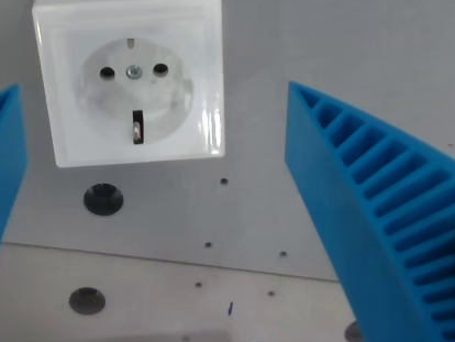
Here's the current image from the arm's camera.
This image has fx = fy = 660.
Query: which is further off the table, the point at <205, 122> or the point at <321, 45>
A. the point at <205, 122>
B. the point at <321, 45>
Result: A
